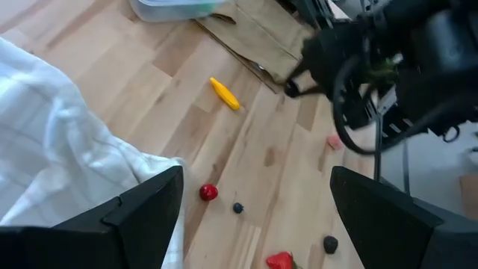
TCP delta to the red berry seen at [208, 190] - Left 52 millimetres, then down 116 millimetres, then forward 172 millimetres
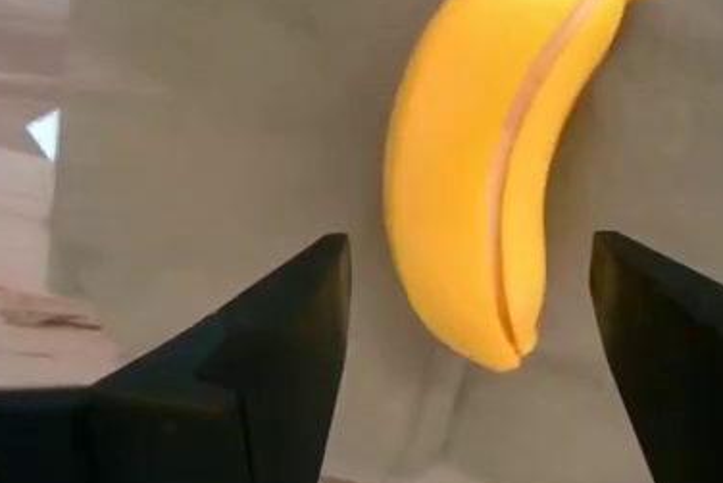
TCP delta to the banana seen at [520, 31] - Right 9 millimetres, then up 35 millimetres, then forward 26 millimetres
